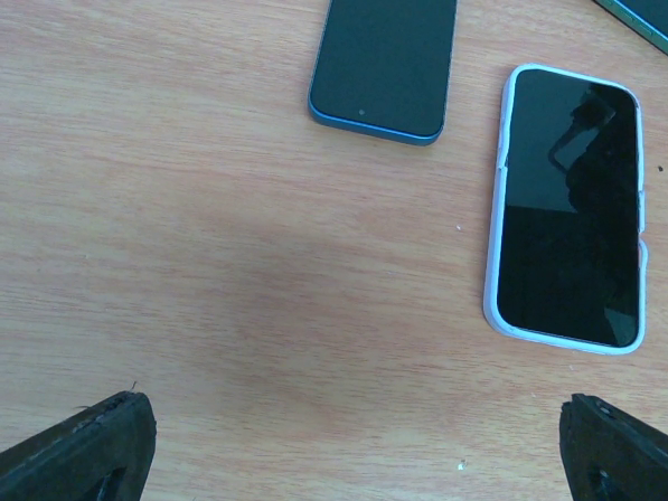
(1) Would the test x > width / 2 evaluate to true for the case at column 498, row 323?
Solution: Yes
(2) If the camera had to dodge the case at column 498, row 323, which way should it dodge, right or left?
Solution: Left
